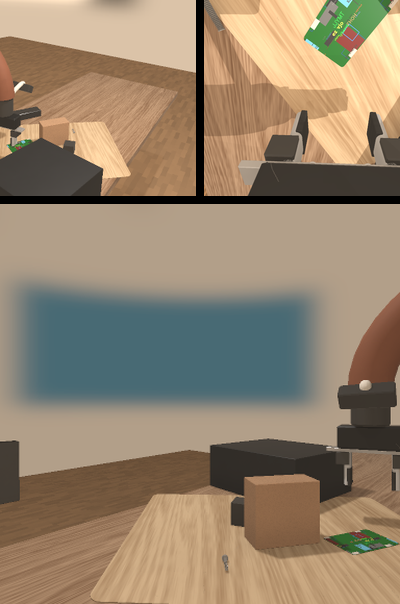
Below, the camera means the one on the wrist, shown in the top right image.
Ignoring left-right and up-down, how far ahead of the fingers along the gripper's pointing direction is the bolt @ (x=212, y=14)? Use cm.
5.2cm
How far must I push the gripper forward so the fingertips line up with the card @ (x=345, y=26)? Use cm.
5.8cm
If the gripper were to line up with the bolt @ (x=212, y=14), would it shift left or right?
left
